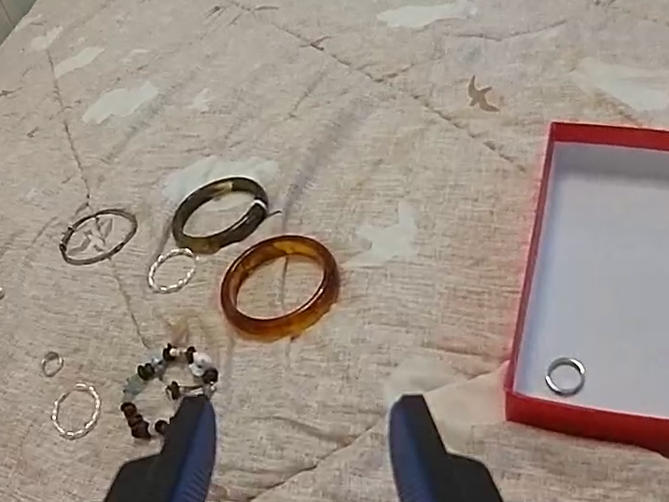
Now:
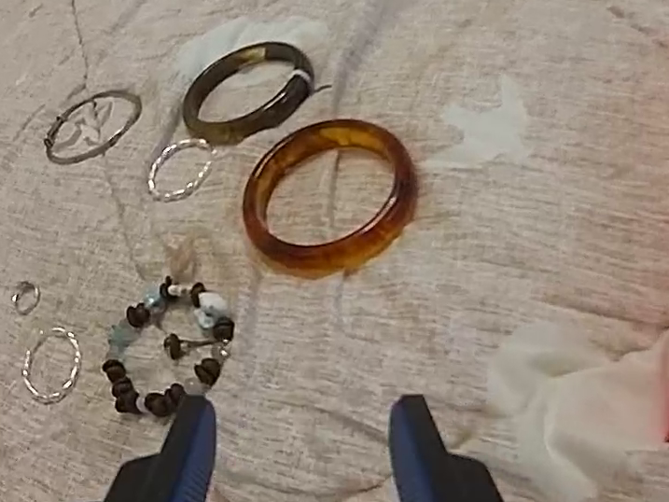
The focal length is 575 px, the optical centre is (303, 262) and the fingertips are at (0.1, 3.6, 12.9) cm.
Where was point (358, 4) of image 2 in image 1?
[301, 149]
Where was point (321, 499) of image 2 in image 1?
[280, 475]
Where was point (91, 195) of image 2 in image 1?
[104, 288]
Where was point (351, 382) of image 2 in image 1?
[297, 400]
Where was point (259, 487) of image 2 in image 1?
[239, 471]
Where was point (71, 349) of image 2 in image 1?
[92, 398]
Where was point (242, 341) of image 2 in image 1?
[224, 382]
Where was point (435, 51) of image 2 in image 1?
[355, 185]
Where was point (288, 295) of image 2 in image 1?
[254, 352]
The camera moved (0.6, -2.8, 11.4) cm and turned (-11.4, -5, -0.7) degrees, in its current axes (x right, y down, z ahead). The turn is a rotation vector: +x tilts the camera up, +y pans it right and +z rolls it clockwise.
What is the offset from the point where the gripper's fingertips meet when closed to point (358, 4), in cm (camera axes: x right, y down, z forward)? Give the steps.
Same point in image 1: (301, 149)
Lens distortion: too large to triangulate
Estimated depth ~ 31.6 cm
Right of the camera ~ 3.3 cm
Down from the camera ~ -15.3 cm
Offset = (right, down, depth) - fingertips = (3.3, -15.3, 31.6) - (0.1, 3.6, 12.9) = (3.2, -18.9, 18.7) cm
Would closing now pinch that exact spot? no
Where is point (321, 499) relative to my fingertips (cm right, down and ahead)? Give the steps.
Same point in image 1: (280, 475)
Lens distortion: large, but it has little effect on this depth
With the camera's turn undone = (280, 475) rotated by (11.4, 5, 0.7) degrees = (328, 352)
Shift in y = 352 - 499 = -147 px
Pixels from centre = 352 - 262 = 90 px
Depth = (focal length * move down - pixels from centre * move ahead) / shift = (575 * (-2.8) - 90 * 11.4) / (-147) = (-1610 - 1026) / (-147) = -2636 / (-147) = 17.9 cm
Right of the camera ~ 0.6 cm
Down from the camera ~ 7.9 cm
Offset = (right, down, depth) - fingertips = (0.6, 7.9, 17.9) - (0.1, 3.6, 12.9) = (0.5, 4.3, 5.0) cm
Would closing now pinch that exact spot? no
